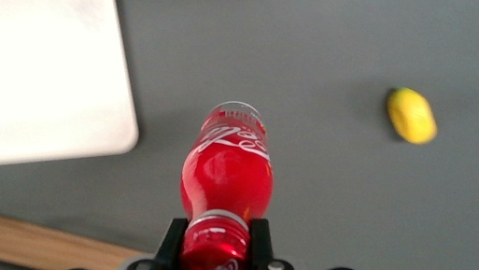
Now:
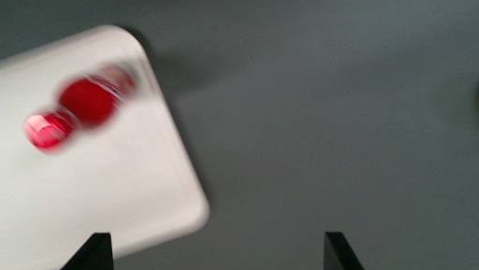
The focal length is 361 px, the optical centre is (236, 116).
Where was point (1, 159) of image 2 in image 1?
out of view
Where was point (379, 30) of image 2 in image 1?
[314, 22]
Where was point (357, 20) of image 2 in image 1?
[297, 8]
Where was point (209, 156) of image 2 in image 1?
[149, 94]
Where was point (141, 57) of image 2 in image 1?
out of view
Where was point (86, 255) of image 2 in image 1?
on the gripper
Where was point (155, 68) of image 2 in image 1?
[119, 6]
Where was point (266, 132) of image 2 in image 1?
[202, 85]
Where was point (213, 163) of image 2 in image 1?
[151, 101]
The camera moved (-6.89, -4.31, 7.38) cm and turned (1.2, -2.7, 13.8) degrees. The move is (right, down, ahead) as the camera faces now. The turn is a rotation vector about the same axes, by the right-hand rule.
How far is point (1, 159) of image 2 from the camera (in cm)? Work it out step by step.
Match in image 1: out of view, so can't triangulate
Depth ≈ 42.3 cm
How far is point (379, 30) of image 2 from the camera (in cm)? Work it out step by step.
Match in image 1: (314, 22)
Lens distortion: small
With the camera's turn undone = (314, 22) rotated by (-1.2, 2.7, -13.8) degrees = (307, 11)
Parallax in x = 307 - 379 = -72 px
Pixels from centre = 307 - 236 = 71 px
Depth = (focal length × move right - pixels from centre × move ahead) / parallax = (361 × (-6.89) - 71 × 7.38) / (-72) = (-2487.29 - 523.98) / (-72) = -3011.27 / (-72) = 41.8 cm
